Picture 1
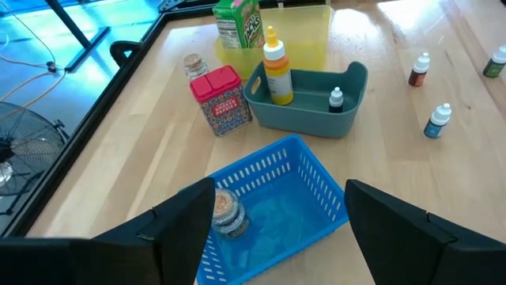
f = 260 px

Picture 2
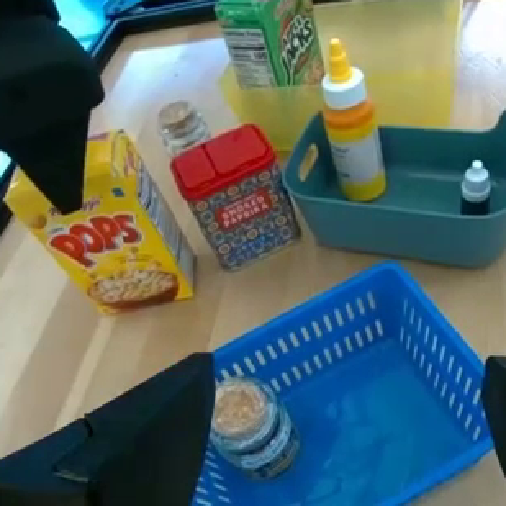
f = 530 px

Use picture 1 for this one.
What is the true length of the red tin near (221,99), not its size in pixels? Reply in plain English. Around 0.088 metres long.
